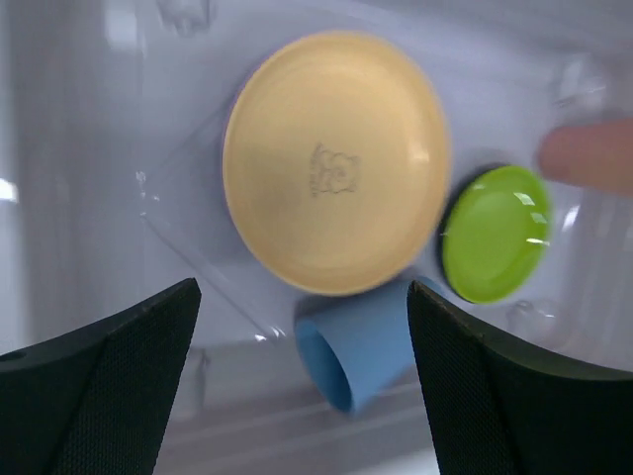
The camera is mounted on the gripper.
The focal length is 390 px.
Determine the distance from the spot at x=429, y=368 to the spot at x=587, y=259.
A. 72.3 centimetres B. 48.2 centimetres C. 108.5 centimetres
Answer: B. 48.2 centimetres
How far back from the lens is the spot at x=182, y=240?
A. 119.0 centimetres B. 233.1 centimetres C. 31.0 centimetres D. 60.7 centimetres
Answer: C. 31.0 centimetres
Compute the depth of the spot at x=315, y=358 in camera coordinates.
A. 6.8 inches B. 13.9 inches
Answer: B. 13.9 inches
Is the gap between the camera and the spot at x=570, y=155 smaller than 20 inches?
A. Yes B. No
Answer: A. Yes
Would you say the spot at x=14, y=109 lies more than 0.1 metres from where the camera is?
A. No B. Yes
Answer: B. Yes
